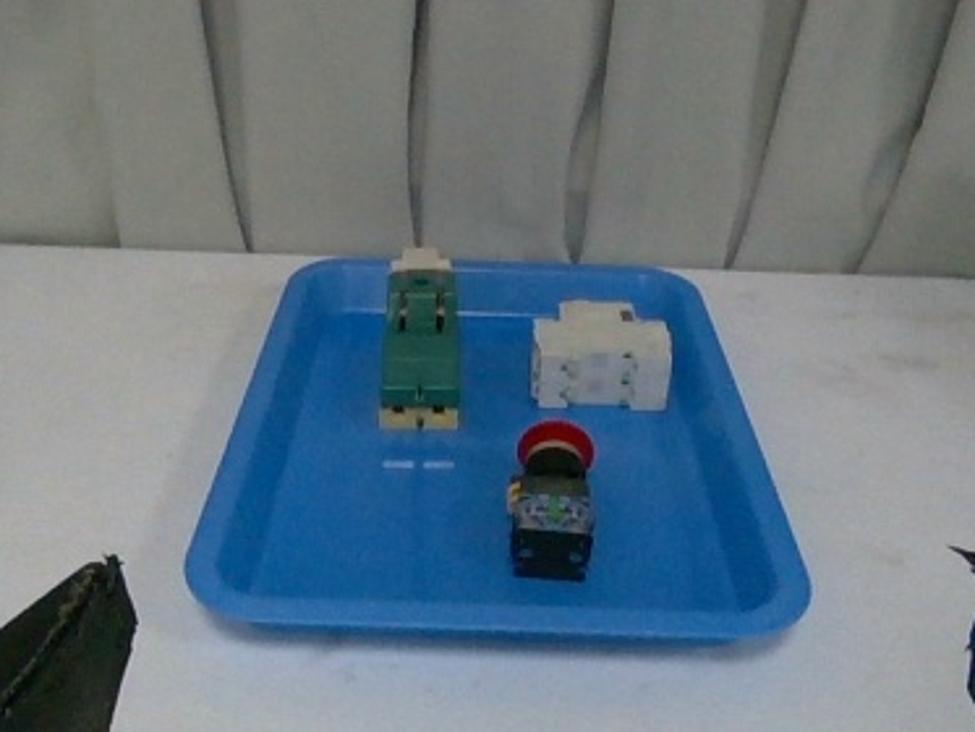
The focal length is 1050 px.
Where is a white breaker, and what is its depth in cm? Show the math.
Pixel: (597, 356)
Opposite edges: (531, 353), (670, 357)
Size in the image = sqrt((670 - 531)**2 + (357 - 353)**2) = 139 px
Real size ~ 7.6 cm
Distance from the camera = focal length * real size / size in the image = 1050 * 7.6 / 139 = 57.4 cm
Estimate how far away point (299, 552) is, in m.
0.484
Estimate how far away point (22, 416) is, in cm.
57.6
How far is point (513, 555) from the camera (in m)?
0.467
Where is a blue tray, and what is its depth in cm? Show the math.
Pixel: (348, 526)
Opposite edges: (229, 443), (762, 457)
Size in the image = sqrt((762 - 229)**2 + (457 - 443)**2) = 533 px
Real size ~ 25.7 cm
Distance from the camera = focal length * real size / size in the image = 1050 * 25.7 / 533 = 50.6 cm
